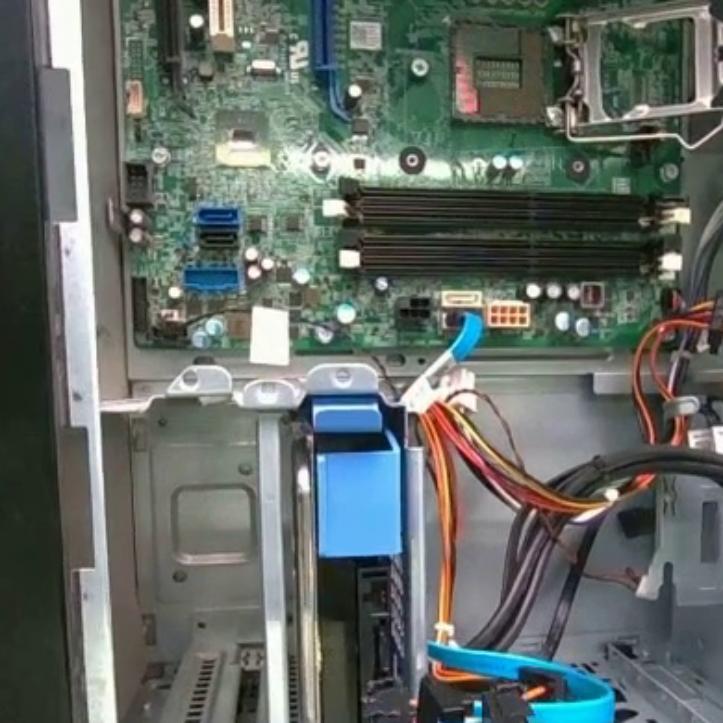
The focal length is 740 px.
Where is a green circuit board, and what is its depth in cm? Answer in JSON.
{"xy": [234, 126], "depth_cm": 30.6}
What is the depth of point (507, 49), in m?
0.32
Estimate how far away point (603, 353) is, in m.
0.35
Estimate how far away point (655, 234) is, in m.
0.33
